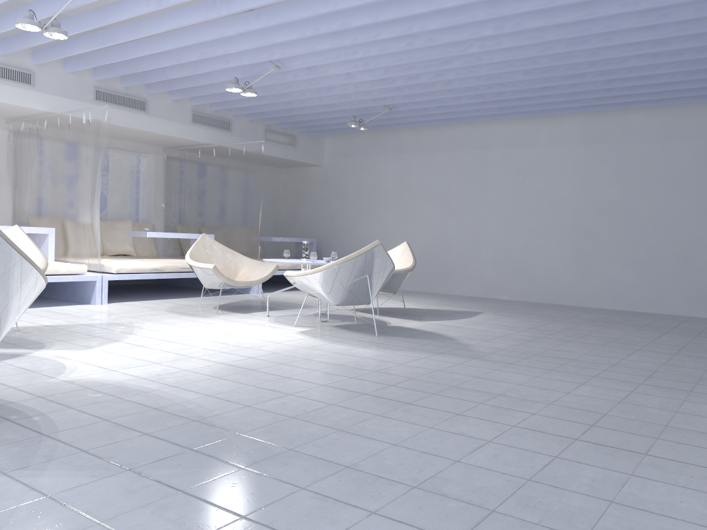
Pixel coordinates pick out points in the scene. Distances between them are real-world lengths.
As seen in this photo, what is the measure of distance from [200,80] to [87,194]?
1.85m

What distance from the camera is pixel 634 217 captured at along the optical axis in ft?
25.2

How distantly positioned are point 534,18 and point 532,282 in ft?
14.4

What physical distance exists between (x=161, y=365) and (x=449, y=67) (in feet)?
13.3

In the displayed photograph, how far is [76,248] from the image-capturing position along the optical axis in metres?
6.37

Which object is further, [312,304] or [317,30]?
[312,304]

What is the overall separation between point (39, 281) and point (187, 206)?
6180 mm

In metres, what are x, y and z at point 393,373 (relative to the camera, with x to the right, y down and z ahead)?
(0.23, 0.61, 3.46)

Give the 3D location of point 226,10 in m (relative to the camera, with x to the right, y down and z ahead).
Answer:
(-0.99, -1.97, 4.74)

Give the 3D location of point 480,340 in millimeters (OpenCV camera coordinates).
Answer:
(998, 592, 4796)

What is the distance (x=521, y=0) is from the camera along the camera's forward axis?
4.46 meters

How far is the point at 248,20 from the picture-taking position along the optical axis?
509 centimetres

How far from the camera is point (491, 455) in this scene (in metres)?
2.17

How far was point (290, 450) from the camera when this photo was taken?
213cm

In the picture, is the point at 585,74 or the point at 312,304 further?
the point at 312,304

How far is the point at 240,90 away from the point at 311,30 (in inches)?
56.8

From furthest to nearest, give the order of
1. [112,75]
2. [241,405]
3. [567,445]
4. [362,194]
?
[362,194]
[112,75]
[241,405]
[567,445]

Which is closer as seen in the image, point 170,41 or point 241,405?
point 241,405

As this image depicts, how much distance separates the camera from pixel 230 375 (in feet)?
10.7

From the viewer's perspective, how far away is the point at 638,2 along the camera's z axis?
433 cm

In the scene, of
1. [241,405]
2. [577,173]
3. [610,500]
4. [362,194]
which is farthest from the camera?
[362,194]

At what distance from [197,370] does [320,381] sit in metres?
0.69

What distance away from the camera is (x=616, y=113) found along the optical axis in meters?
7.80
